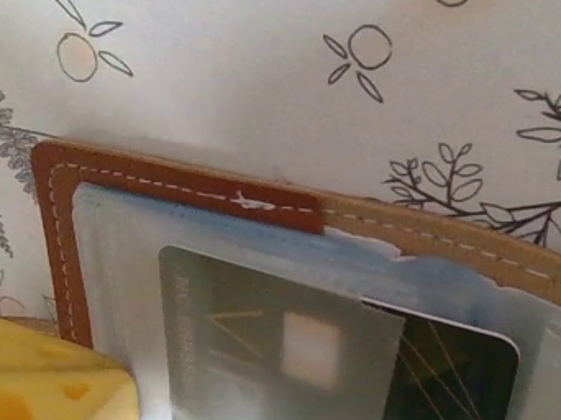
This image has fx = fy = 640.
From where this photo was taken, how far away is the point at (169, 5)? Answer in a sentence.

From the viewpoint of this photo, the point at (169, 5) is 3.9 inches away.

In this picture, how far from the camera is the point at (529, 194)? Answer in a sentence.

The camera is separated from the point at (529, 194) by 3.1 inches.

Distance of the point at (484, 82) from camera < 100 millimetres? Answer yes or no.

yes

